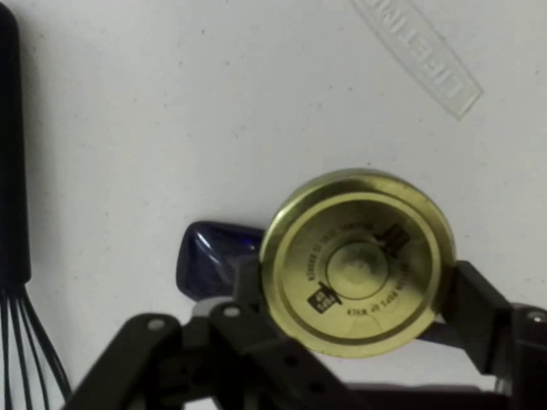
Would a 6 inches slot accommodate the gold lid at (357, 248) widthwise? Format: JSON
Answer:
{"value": true}
